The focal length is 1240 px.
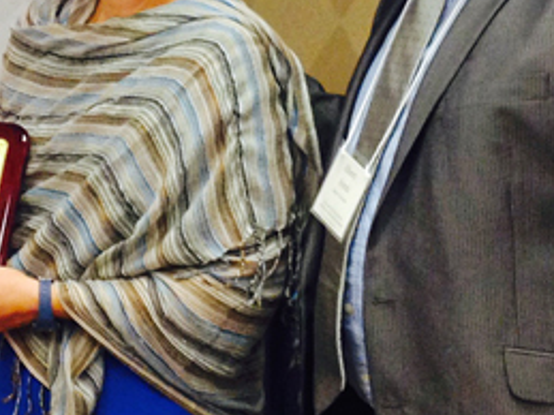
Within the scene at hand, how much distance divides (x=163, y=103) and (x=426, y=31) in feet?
1.26

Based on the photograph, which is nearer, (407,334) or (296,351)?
(407,334)

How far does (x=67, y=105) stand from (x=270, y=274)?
0.39m

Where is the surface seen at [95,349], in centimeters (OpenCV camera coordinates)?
(-25, 19, 169)

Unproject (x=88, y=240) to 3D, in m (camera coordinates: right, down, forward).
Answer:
(-0.26, 0.05, 1.73)

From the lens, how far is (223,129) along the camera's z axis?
1703 mm

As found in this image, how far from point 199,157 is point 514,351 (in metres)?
0.53

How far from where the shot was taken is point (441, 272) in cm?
140

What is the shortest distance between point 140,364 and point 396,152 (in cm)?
48

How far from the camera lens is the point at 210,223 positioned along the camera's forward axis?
5.57ft

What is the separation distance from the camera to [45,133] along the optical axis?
5.94 ft

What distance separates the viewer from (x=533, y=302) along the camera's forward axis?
4.50 feet

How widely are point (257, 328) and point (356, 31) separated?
56.7 inches

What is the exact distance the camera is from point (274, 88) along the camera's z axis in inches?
69.3

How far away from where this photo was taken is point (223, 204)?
1.71 m

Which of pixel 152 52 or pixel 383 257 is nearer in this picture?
pixel 383 257

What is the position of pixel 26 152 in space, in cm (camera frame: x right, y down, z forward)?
(-37, -8, 179)

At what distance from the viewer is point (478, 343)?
1.38 m

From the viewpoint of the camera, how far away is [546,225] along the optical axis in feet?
4.47

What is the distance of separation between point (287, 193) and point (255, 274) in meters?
0.13
